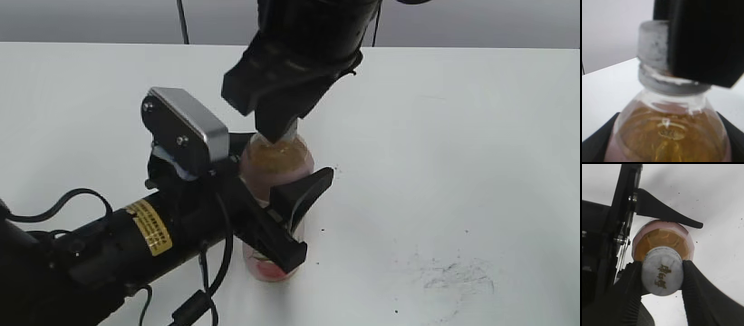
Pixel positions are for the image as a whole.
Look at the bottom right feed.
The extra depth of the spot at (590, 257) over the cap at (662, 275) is 2.6 cm.
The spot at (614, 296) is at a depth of 7.6 cm.
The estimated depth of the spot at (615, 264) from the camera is 15.4 cm.
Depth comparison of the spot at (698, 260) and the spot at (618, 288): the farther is the spot at (698, 260).
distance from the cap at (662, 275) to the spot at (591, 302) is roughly 8.6 cm
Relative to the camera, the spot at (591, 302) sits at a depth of 14.8 cm.
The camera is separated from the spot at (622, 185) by 13.0 cm.
